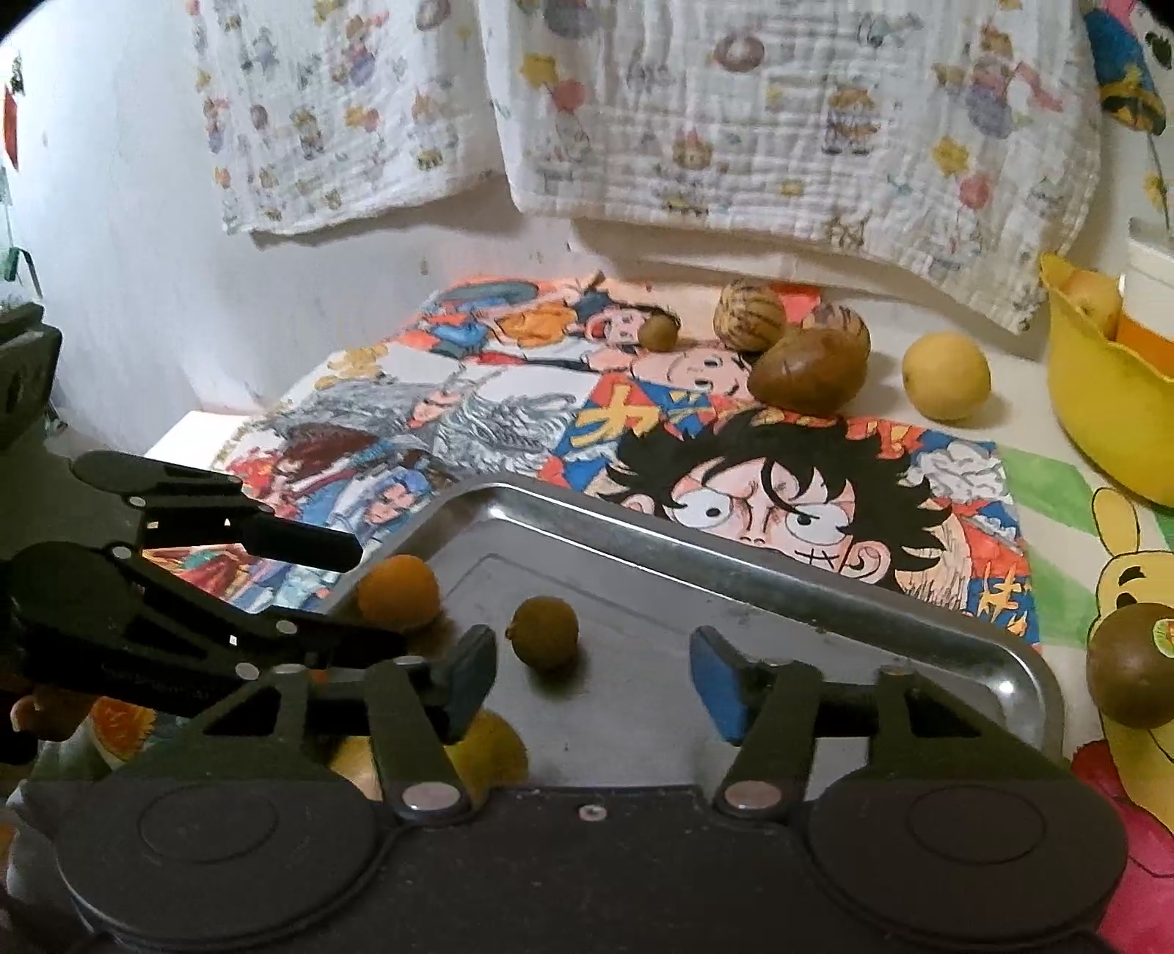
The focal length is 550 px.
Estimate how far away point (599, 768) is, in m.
0.18
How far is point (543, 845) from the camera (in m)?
0.05
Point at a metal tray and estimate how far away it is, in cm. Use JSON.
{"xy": [807, 579], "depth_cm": 20.7}
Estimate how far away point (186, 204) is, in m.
0.62
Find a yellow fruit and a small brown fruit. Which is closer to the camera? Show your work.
Yellow fruit: pixel (944, 376), depth ≈ 27.3 cm
Small brown fruit: pixel (543, 632), depth ≈ 19.9 cm
Comparison: 19.9 < 27.3
Closer: small brown fruit
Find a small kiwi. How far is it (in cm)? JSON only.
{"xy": [658, 330], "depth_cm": 38.0}
